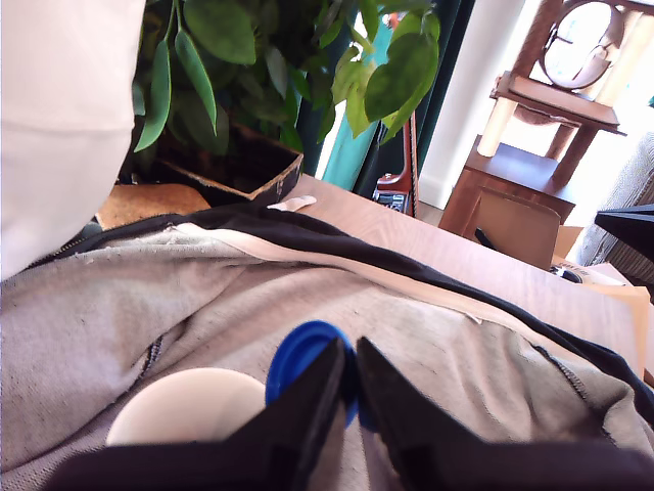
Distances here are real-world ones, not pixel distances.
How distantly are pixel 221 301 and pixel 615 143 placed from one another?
1730 mm

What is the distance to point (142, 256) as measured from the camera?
34.1 centimetres

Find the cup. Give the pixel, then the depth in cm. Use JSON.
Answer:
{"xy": [188, 405], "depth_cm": 24.2}

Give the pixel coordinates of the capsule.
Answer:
(307, 357)

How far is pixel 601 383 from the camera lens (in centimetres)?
31.8

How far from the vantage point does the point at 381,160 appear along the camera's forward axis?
1.214 m

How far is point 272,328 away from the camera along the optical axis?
1.143ft

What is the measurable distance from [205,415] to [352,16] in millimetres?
401

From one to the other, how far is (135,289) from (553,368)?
29.6 centimetres

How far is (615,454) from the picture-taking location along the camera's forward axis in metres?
0.055

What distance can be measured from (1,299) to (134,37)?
0.587 feet

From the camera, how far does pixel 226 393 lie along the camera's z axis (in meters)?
0.244

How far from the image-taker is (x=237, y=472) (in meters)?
0.054

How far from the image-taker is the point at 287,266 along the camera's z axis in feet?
1.284

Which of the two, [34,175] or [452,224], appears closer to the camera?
[34,175]

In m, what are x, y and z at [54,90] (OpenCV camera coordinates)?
(-0.137, -0.076, 0.230)

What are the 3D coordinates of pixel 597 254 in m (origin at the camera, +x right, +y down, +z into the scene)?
(1.000, 0.035, 1.745)

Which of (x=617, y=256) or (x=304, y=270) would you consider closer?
(x=304, y=270)

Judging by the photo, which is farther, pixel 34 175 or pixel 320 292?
pixel 320 292
